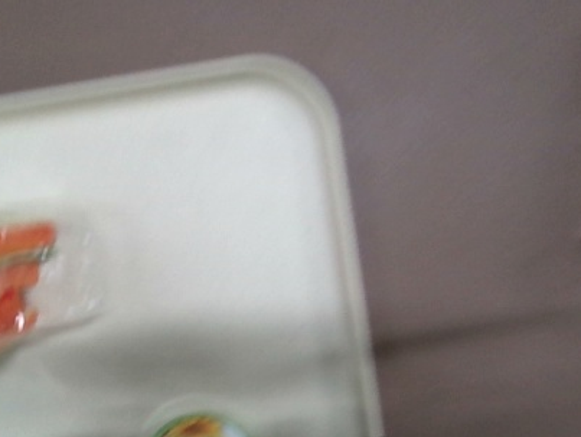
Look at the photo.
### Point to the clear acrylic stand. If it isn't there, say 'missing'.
missing

### What distance is the point at (x=464, y=257) from the camera at? (in inches)
about 9.7 in

